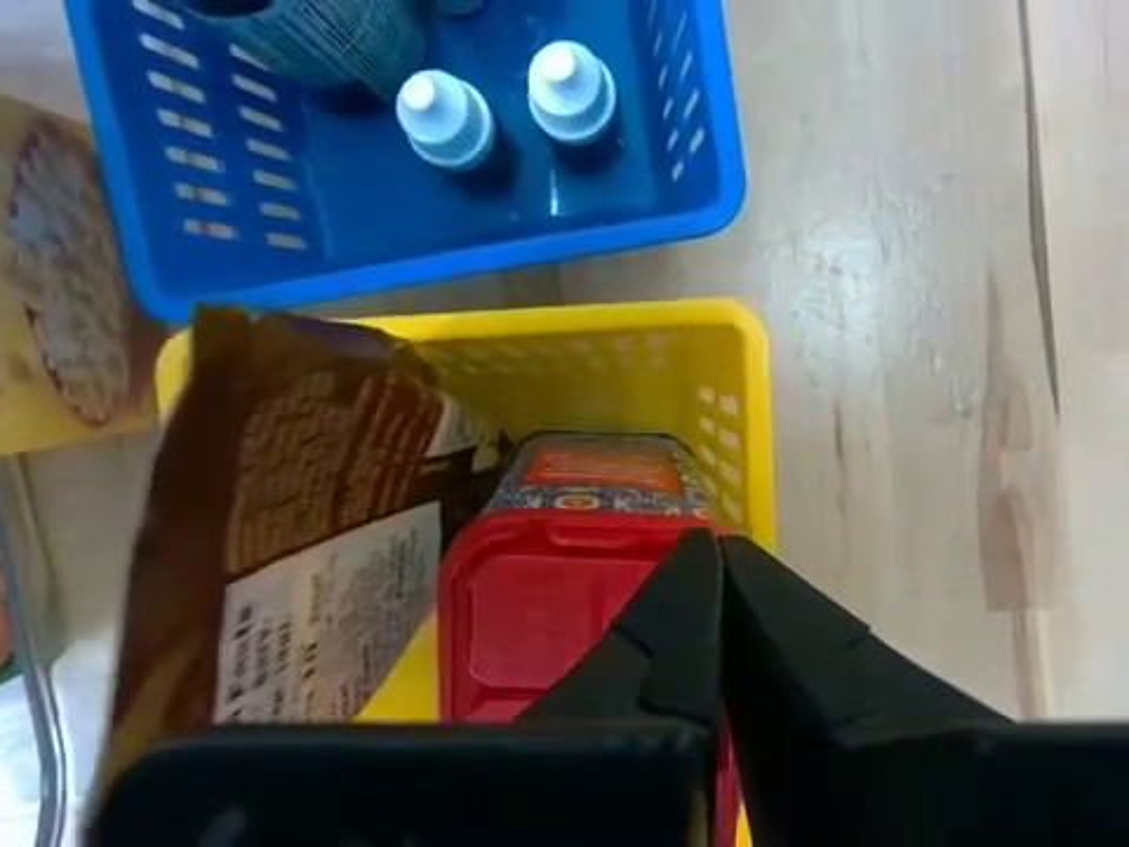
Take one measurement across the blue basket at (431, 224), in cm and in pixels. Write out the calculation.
Real size: about 11.1 cm
Edges: (103, 165), (730, 79)
Size in pixels = sqrt((730 - 103)^2 + (165 - 79)^2) = 633 px
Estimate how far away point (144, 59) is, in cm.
13.9
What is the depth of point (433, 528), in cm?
13.8
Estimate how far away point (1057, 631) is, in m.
0.195
